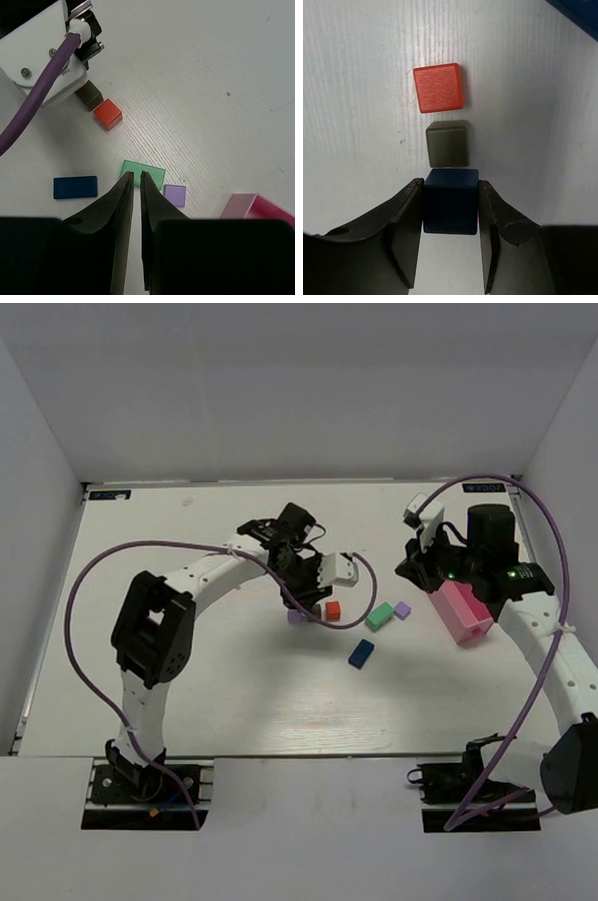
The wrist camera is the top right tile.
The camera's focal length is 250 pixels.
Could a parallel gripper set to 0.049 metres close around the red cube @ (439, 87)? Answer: Yes.
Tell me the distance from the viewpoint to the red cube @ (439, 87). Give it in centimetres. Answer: Estimated at 16.6 centimetres.
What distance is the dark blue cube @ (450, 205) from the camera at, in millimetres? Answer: The depth is 134 millimetres.
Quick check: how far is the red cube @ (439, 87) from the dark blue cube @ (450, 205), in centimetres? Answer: It's about 7.9 centimetres.
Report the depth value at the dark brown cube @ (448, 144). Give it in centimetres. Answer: 17.7 centimetres or so.
